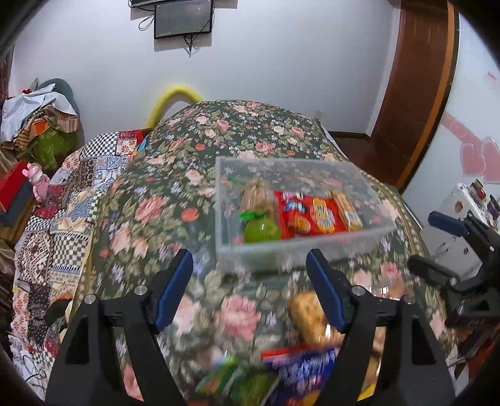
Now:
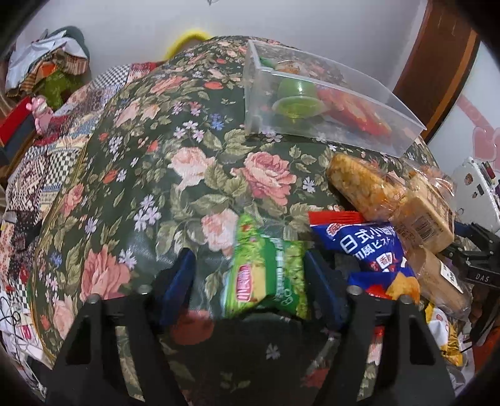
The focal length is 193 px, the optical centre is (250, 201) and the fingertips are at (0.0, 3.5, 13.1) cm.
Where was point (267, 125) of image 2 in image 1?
[238, 264]
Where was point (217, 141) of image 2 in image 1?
[199, 286]
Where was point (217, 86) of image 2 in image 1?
[193, 216]
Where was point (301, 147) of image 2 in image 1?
[267, 284]
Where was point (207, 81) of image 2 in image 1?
[183, 209]
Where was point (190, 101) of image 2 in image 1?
[172, 242]
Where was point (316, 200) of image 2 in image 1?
[275, 331]
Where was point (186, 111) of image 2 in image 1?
[169, 257]
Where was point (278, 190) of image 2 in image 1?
[247, 328]
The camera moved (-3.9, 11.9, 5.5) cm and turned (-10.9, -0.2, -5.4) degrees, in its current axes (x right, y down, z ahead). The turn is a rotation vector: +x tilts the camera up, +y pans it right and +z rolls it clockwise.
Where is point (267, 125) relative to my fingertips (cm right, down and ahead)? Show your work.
In image 1: (238, 264)
Lens distortion: too large to triangulate
Depth by eye ≈ 19.0 cm
Right of the camera ≈ 1.7 cm
Down from the camera ≈ -8.0 cm
From the fingertips = (right, down, depth) − fingertips = (1.7, -8.0, 19.0) − (0.0, 3.5, 13.1) = (1.7, -11.5, 5.9) cm
Between the fingers? no
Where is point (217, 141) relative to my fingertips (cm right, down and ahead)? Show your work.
In image 1: (199, 286)
Lens distortion: too large to triangulate
Depth by eye ≈ 18.5 cm
Right of the camera ≈ -3.4 cm
Down from the camera ≈ -6.0 cm
From the fingertips = (right, down, depth) − fingertips = (-3.4, -6.0, 18.5) − (0.0, 3.5, 13.1) = (-3.4, -9.5, 5.4) cm
Between the fingers? no
